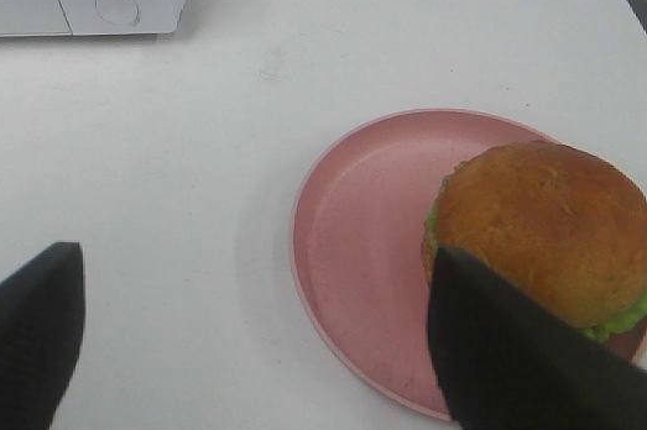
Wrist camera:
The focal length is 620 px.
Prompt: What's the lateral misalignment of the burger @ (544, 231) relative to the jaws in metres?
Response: right: 0.128

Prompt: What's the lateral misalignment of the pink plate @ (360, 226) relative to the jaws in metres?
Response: right: 0.069

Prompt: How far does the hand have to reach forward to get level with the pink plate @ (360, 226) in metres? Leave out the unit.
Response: 0.247

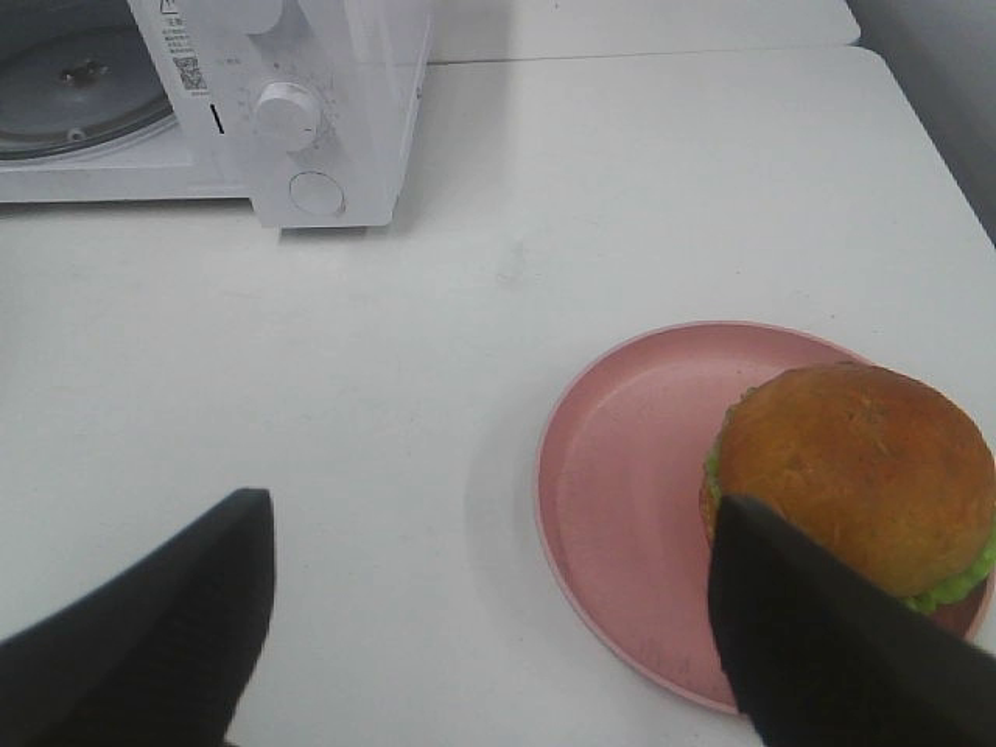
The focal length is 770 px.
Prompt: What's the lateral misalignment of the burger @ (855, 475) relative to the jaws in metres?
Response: right: 0.128

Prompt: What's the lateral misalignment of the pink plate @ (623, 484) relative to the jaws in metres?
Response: right: 0.068

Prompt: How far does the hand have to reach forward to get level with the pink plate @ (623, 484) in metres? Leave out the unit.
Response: 0.240

